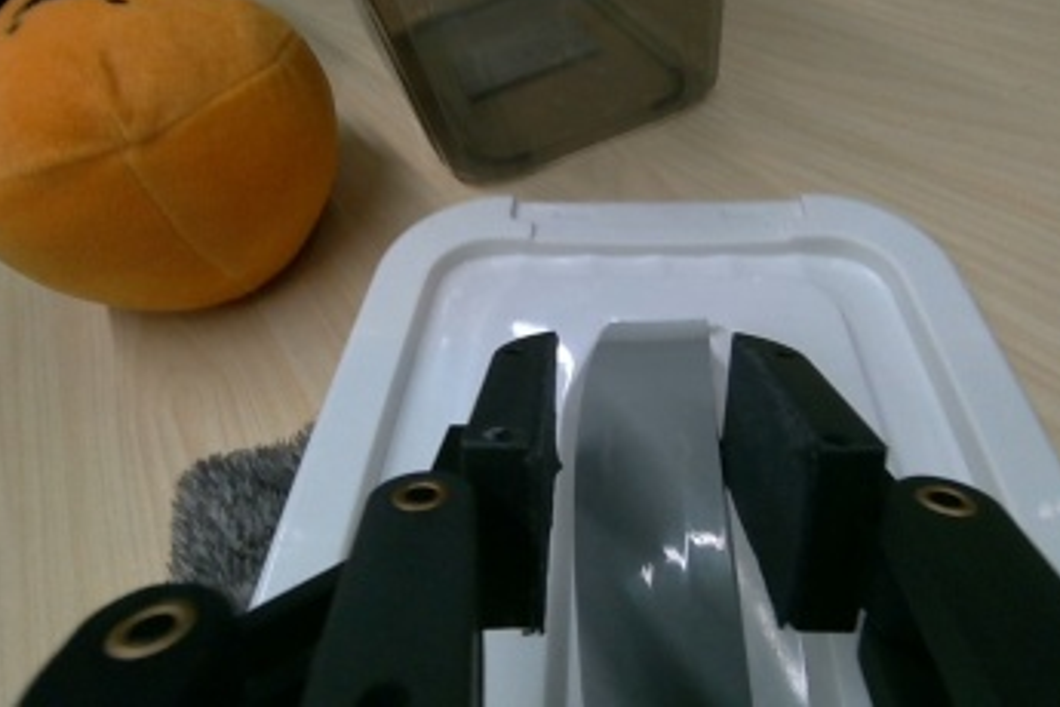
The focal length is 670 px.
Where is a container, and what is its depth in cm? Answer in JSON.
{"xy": [548, 56], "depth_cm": 24.1}
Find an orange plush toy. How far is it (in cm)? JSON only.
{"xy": [130, 133], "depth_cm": 18.3}
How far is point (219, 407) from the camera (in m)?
0.22
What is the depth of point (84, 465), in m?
0.21
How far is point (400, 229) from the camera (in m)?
0.27
